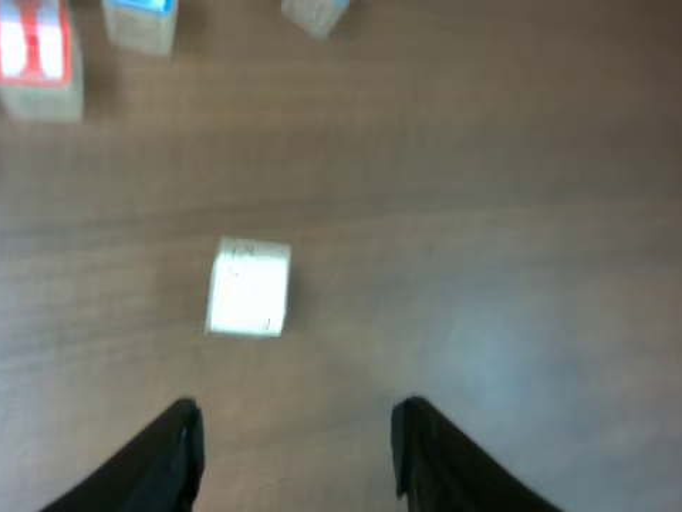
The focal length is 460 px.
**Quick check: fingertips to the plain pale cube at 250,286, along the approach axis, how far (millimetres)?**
About 96 mm

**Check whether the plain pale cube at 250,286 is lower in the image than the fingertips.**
No

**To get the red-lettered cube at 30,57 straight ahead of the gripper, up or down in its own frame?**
Up

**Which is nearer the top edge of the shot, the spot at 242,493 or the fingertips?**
The fingertips

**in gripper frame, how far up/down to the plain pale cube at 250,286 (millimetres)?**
Down: 23 mm

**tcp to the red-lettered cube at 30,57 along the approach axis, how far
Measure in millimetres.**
About 132 mm

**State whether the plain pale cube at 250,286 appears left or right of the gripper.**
Left

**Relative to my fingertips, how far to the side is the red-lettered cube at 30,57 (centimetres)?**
Left: 11.2 cm

